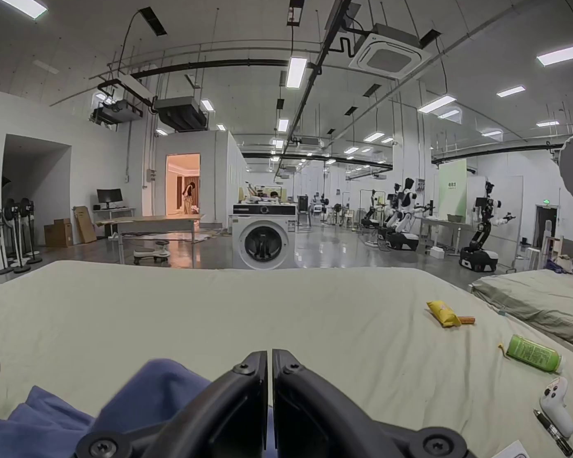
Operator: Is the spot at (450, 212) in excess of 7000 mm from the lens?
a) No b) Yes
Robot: a) No
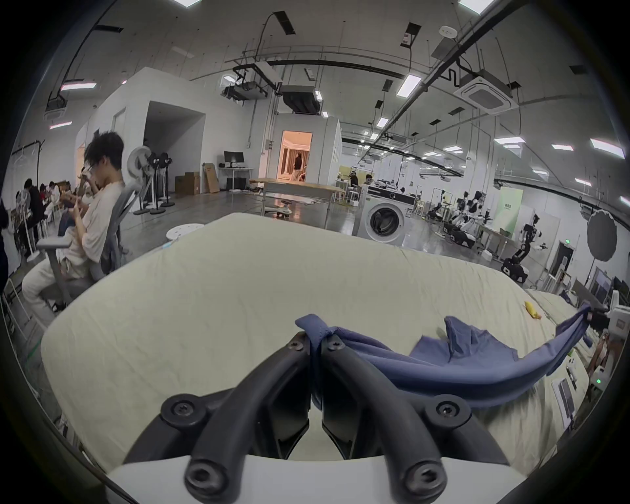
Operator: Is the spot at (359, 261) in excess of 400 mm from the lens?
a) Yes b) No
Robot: a) Yes
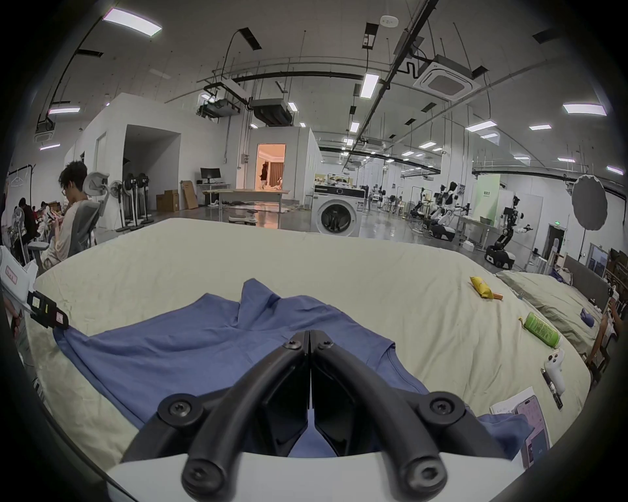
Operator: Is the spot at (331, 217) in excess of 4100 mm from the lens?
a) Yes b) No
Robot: b) No
